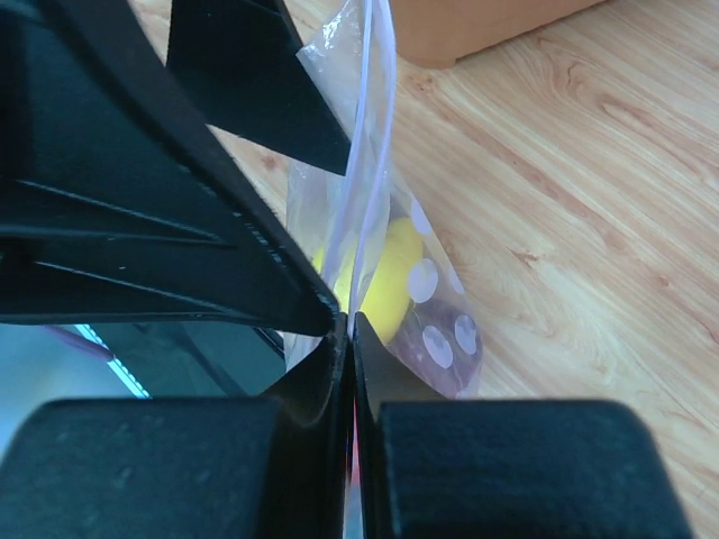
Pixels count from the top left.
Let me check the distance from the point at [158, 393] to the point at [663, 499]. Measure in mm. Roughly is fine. 454 mm
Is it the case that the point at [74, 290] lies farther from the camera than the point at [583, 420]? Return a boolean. true
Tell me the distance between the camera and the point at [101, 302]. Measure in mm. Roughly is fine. 94 mm
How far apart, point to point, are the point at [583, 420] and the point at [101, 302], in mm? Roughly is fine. 95 mm
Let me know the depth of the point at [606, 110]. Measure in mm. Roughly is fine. 390 mm
